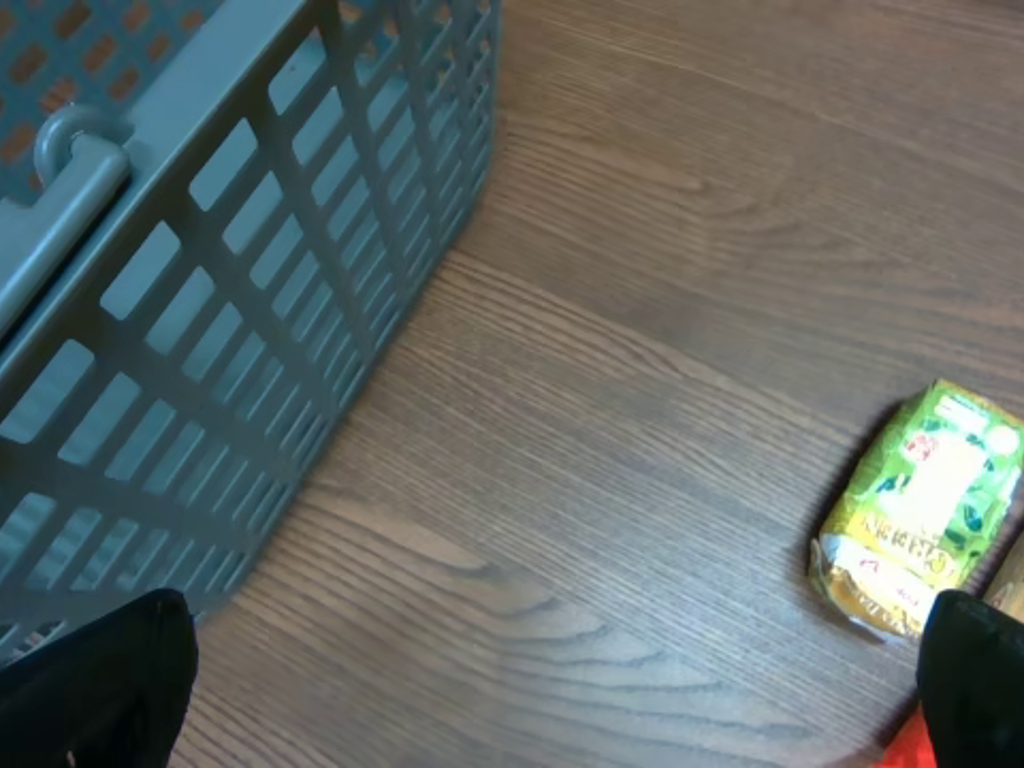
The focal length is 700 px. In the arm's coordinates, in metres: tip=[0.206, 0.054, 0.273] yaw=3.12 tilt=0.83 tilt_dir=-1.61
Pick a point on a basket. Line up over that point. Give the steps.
Basket: at (112, 376)
Where the gripper would land: (527, 651)
Offset right in the picture ~ -0.115 m
Offset up in the picture ~ 0.067 m
Picture right, in the arm's axes = (cos(yaw), sin(yaw)) = (cos(3.12), sin(3.12)) = (-1.000, 0.022)
Picture up, in the arm's axes = (-sin(yaw), cos(yaw)) = (-0.022, -1.000)
Move = offset right * picture right + offset up * picture up = -0.115 * (-1.000, 0.022) + 0.067 * (-0.022, -1.000) = (0.114, -0.070) m
Target = tip + move = (0.206, 0.054) + (0.114, -0.070) = (0.320, -0.016) m
Length of the move = sqrt(0.114**2 + (-0.070)**2) = 0.134 m
Lined up already (within 0.02 m)? 0.134 >= 0.02, so no
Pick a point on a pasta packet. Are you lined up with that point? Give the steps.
Pasta packet: at (909, 532)
Where the gripper would land: (527, 651)
Offset right in the picture ~ 0.192 m
Offset up in the picture ~ 0.057 m
Picture right, in the arm's axes = (cos(yaw), sin(yaw)) = (cos(3.12), sin(3.12)) = (-1.000, 0.022)
Picture up, in the arm's axes = (-sin(yaw), cos(yaw)) = (-0.022, -1.000)
Move = offset right * picture right + offset up * picture up = 0.192 * (-1.000, 0.022) + 0.057 * (-0.022, -1.000) = (-0.193, -0.053) m
Target = tip + move = (0.206, 0.054) + (-0.193, -0.053) = (0.013, 0.001) m
Length of the move = sqrt((-0.193)**2 + (-0.053)**2) = 0.200 m
Lined up (within 0.02 m)? 0.200 >= 0.02, so no
